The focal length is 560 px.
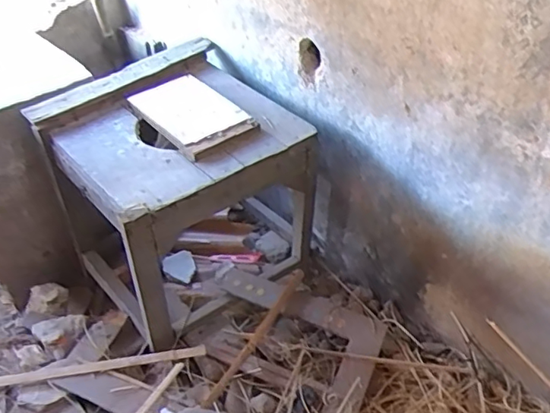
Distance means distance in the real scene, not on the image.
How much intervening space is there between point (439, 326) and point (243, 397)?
1.410 feet

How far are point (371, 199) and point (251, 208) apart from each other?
369mm

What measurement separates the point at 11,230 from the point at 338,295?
760 millimetres

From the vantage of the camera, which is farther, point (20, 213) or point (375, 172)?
point (20, 213)

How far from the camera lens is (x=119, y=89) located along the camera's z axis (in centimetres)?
119.1

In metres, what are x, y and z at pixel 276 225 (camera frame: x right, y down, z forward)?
(0.003, 0.048, 1.391)

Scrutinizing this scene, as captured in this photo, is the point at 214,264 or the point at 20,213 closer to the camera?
the point at 20,213

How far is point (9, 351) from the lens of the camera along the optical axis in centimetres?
121.1

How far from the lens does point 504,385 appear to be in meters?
1.078

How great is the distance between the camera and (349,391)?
107.6cm

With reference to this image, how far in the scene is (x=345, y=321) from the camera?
1183 millimetres

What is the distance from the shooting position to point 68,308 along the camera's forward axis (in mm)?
1319

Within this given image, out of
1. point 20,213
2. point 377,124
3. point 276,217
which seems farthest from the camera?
point 276,217

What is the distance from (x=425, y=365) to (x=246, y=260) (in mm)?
504

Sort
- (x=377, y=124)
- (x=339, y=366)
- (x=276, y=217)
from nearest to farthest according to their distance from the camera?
(x=377, y=124) < (x=339, y=366) < (x=276, y=217)

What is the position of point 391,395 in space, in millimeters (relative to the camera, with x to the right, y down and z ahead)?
(230, 372, 1101)

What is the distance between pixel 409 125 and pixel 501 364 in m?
0.505

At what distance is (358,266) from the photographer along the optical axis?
1287 millimetres

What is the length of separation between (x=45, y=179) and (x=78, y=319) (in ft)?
1.020

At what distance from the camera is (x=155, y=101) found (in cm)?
118.6

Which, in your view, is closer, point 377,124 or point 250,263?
point 377,124

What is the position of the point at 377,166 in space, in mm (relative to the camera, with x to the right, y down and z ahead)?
(194, -76, 1061)

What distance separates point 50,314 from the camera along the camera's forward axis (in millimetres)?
1291
